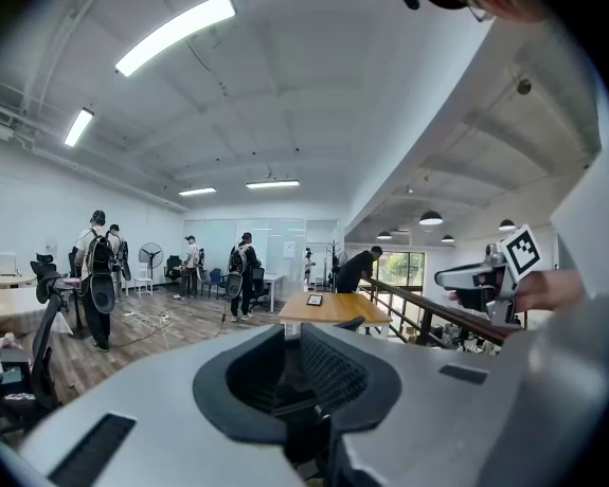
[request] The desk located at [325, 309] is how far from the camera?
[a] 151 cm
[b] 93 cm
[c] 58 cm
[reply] [a]
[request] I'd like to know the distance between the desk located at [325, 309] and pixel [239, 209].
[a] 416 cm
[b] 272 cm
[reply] [a]
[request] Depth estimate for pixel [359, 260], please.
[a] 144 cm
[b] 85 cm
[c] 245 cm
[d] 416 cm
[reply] [c]
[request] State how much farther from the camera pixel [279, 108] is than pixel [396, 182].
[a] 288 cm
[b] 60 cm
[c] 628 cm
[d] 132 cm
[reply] [b]
